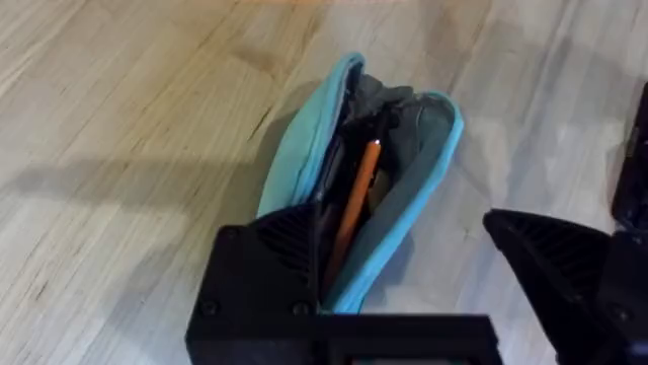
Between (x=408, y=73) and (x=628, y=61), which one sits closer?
(x=408, y=73)

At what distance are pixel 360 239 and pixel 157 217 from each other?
13.7cm

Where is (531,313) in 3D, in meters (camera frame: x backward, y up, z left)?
(-0.358, -0.123, -0.204)

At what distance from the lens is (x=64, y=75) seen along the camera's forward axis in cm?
23.6

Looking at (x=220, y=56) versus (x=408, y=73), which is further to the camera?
(x=408, y=73)

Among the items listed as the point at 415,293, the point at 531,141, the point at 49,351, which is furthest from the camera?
the point at 531,141

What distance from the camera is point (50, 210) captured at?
22.5cm

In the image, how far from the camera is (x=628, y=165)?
0.43m

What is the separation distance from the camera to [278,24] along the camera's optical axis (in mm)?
296

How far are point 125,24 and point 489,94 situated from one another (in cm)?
32.7

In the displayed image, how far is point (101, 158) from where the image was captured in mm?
238

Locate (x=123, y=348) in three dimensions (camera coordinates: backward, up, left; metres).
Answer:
(-0.231, -0.101, 0.124)

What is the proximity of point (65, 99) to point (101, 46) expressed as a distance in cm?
4.3

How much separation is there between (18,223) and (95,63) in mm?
110

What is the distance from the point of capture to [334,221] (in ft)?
0.84

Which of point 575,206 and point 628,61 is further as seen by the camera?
point 628,61

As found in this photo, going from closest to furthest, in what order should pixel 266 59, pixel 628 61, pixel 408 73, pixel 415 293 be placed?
pixel 266 59, pixel 415 293, pixel 408 73, pixel 628 61

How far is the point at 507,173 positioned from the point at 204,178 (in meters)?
0.29

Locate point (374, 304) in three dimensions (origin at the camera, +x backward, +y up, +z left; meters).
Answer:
(-0.297, -0.095, -0.043)

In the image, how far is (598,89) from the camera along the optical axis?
1.427 ft

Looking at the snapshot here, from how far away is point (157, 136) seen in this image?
0.828 ft

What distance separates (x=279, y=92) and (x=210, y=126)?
61 millimetres

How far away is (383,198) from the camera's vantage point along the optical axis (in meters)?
0.28
